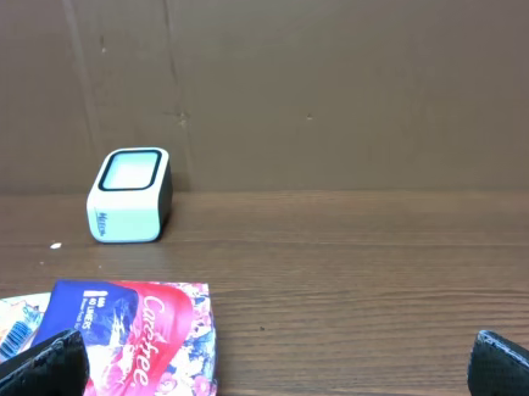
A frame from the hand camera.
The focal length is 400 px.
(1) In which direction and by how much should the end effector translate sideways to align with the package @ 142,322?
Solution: left: 0.094 m
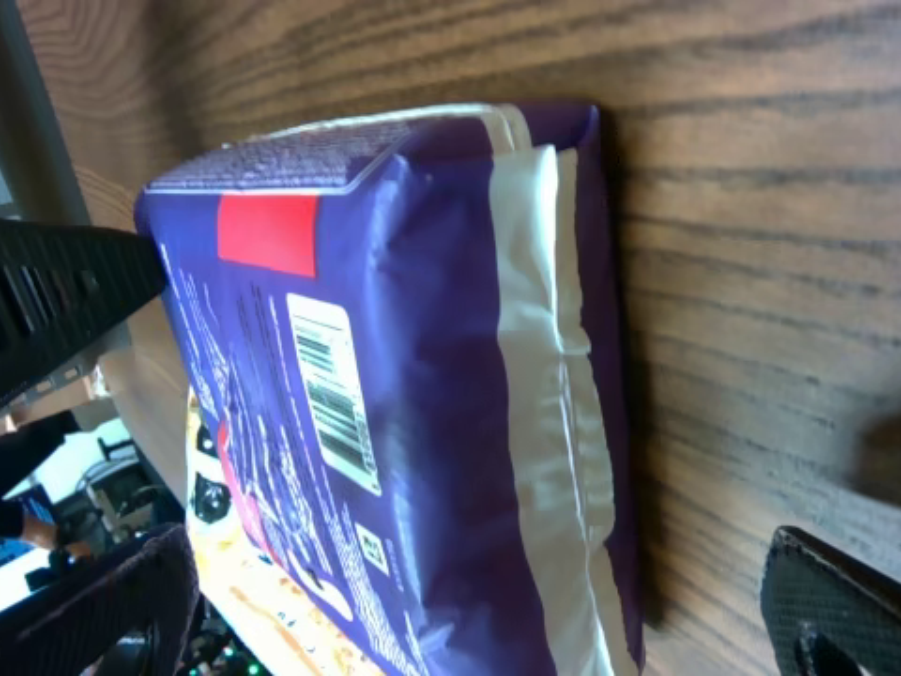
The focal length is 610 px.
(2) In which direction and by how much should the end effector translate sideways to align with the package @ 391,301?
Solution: left: 0.012 m
